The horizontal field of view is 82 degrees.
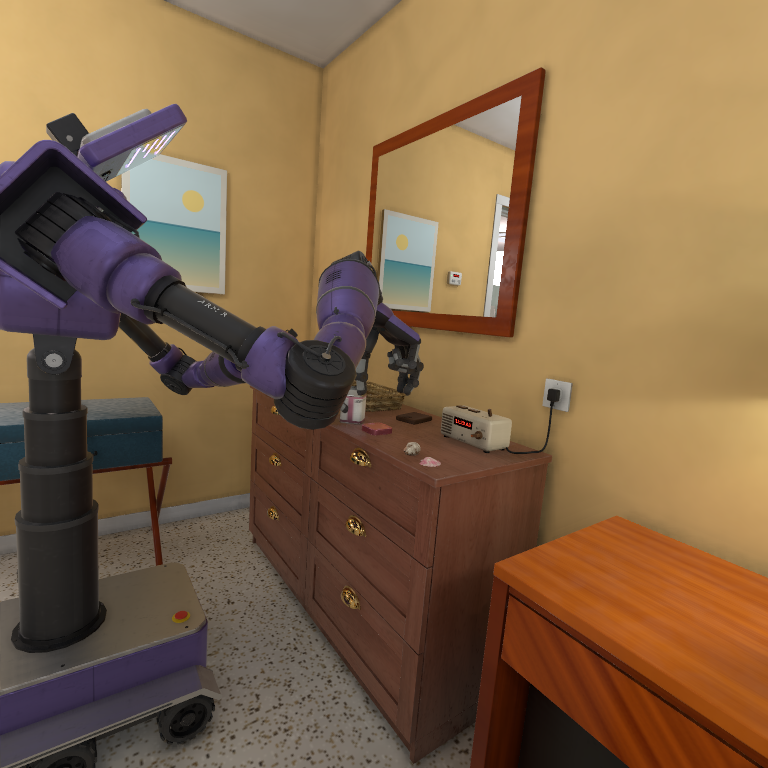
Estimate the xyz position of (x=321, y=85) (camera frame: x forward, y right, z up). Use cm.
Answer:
(238.4, -33.8, 161.5)

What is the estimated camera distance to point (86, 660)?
107.2cm

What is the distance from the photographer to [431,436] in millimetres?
1368

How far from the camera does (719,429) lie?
37.94 inches

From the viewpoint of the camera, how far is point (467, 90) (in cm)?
153.4

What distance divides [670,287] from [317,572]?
4.545 ft

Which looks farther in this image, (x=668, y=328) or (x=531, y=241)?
(x=531, y=241)

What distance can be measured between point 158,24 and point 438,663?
2681 mm

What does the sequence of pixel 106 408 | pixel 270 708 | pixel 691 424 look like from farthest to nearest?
1. pixel 106 408
2. pixel 270 708
3. pixel 691 424

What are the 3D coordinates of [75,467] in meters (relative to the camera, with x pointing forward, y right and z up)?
(1.083, -0.758, -0.205)

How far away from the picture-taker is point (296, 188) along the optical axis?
7.883 ft

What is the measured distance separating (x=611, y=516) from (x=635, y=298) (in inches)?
22.35

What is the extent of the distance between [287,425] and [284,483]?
24.5cm

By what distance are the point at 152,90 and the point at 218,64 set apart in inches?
13.67

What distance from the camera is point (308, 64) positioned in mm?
2326

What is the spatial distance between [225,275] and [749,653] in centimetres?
231.8

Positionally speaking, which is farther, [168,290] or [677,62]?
[677,62]

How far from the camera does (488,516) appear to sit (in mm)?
1163

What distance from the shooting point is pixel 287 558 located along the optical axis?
1.791 m

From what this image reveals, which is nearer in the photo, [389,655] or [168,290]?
[168,290]

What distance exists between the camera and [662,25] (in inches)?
40.61

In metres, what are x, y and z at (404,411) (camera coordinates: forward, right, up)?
(1.694, 0.079, -0.106)

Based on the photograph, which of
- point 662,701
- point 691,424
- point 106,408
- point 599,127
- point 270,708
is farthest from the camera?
point 106,408
